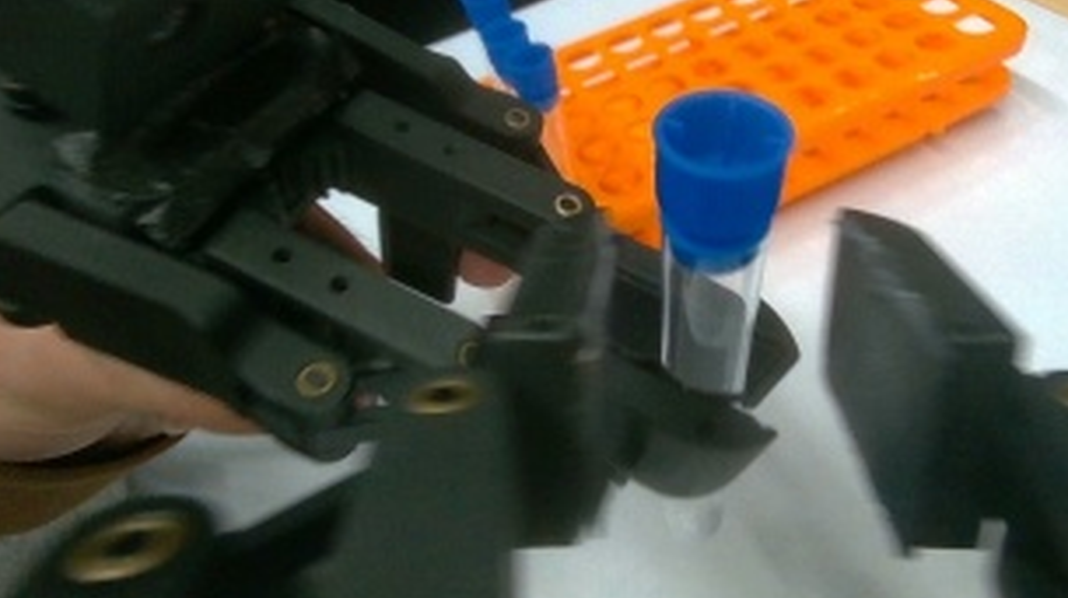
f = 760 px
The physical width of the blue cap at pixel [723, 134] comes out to 14 millimeters.
